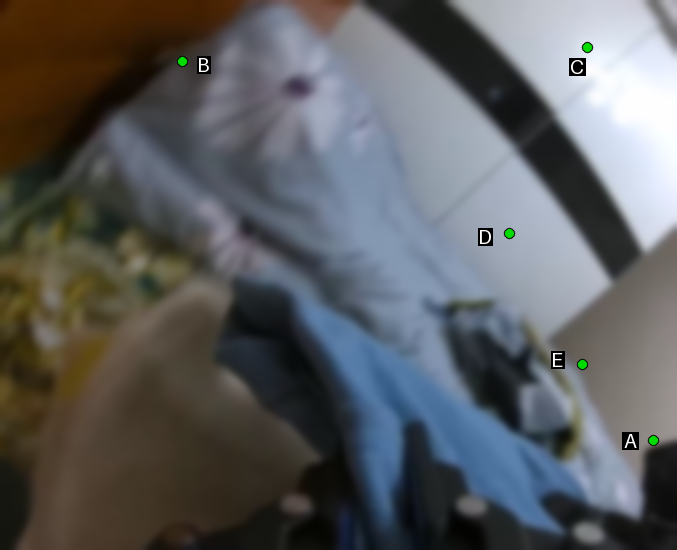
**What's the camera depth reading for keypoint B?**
1.1ft

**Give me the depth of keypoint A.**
6.1ft

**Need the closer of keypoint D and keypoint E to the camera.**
Keypoint D

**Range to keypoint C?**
4.3ft

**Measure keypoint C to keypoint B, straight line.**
6.2ft

